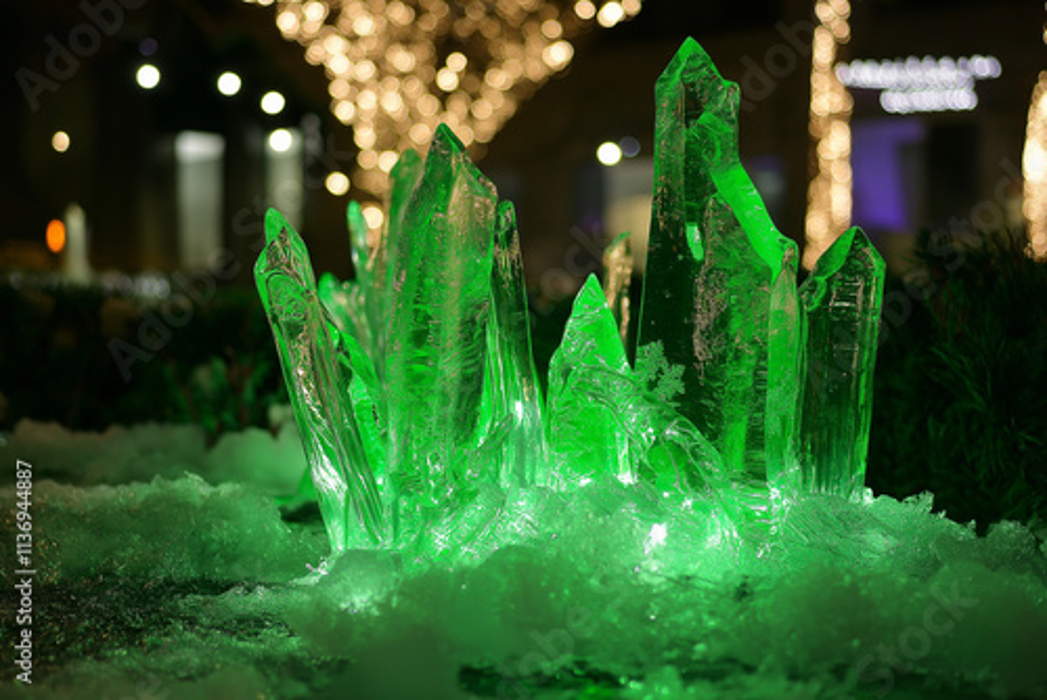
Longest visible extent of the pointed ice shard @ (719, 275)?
Around 1.9 feet long.
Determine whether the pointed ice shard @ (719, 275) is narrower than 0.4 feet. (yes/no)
no
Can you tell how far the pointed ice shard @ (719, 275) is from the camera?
About 6.7 feet.
